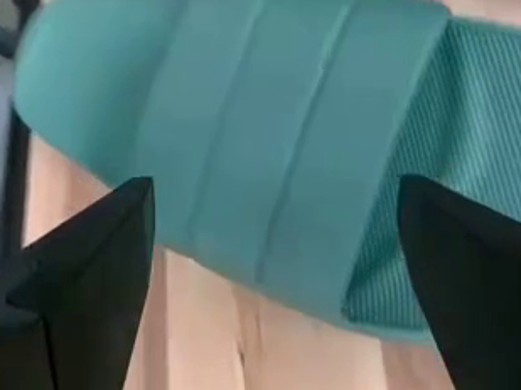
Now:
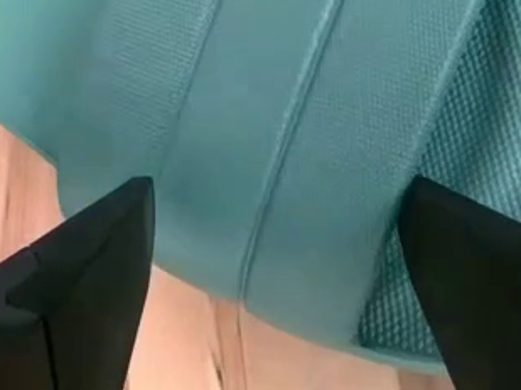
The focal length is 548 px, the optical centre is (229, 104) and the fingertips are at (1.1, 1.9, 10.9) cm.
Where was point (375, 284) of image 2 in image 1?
[355, 272]
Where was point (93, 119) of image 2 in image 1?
[150, 148]
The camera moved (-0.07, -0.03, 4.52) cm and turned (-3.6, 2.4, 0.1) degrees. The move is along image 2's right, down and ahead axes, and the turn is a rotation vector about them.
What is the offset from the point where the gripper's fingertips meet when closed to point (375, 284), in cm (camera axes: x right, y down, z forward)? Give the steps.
In image 1: (355, 272)
Lens distortion: small
Without the rotation = (355, 272) rotated by (3.6, -2.4, -0.1) degrees = (329, 234)
Disparity in y = 234 - 284 = -50 px
Pixels from centre = 234 - 104 = 130 px
Depth = (focal length * move down - pixels from centre * move ahead) / disparity = (548 * (-0.03) - 130 * 4.52) / (-50) = (-16.44 - 587.6) / (-50) = -604.04 / (-50) = 12.1 cm
Right of the camera = (x - centre x) * depth / focal length = (375 - 229) * 12.1 / 548 = 3.2 cm
Down from the camera = (y - centre y) * depth / focal length = (284 - 104) * 12.1 / 548 = 4.0 cm
Offset = (right, down, depth) - fingertips = (3.2, 4.0, 12.1) - (1.1, 1.9, 10.9) = (2.1, 2.1, 1.2) cm
Between the fingers? no
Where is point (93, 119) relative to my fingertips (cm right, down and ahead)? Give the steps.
In image 1: (150, 148)
Lens distortion: small
Without the rotation = (150, 148) rotated by (3.6, -2.4, -0.1) degrees = (127, 114)
Disparity in x = 127 - 93 = 34 px
Pixels from centre = 127 - 229 = -102 px
Depth = (focal length * move right - pixels from centre * move ahead) / disparity = (548 * (-0.07) - (-102) * 4.52) / 34 = (-38.36 - (-461.04)) / 34 = 422.68 / 34 = 12.4 cm
Right of the camera = (x - centre x) * depth / focal length = (93 - 229) * 12.4 / 548 = -3.1 cm
Down from the camera = (y - centre y) * depth / focal length = (119 - 104) * 12.4 / 548 = 0.3 cm
Offset = (right, down, depth) - fingertips = (-3.1, 0.3, 12.4) - (1.1, 1.9, 10.9) = (-4.2, -1.6, 1.5) cm
Between the fingers? no
